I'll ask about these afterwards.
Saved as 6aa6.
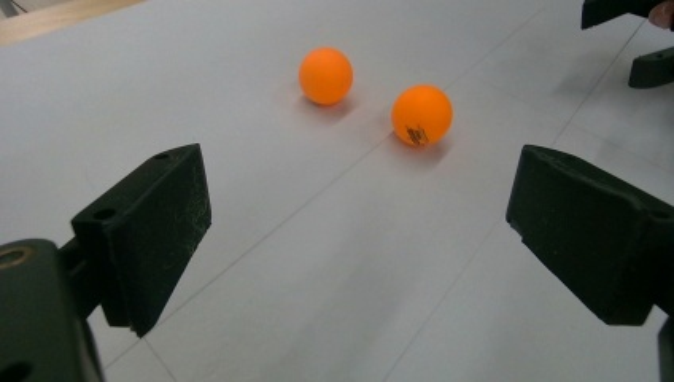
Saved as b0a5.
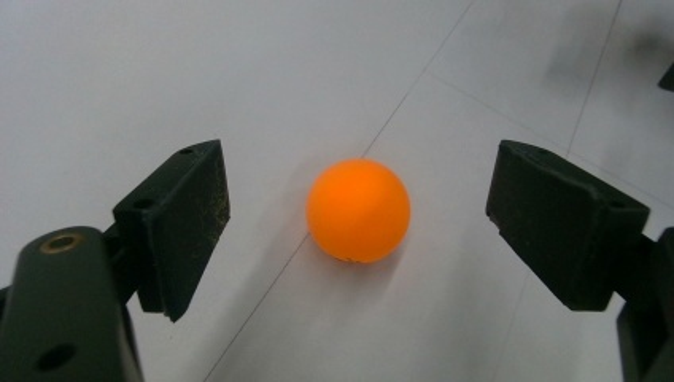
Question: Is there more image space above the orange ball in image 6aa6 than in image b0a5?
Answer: no

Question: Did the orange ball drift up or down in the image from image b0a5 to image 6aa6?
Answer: up

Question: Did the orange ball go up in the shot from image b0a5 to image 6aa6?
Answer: yes

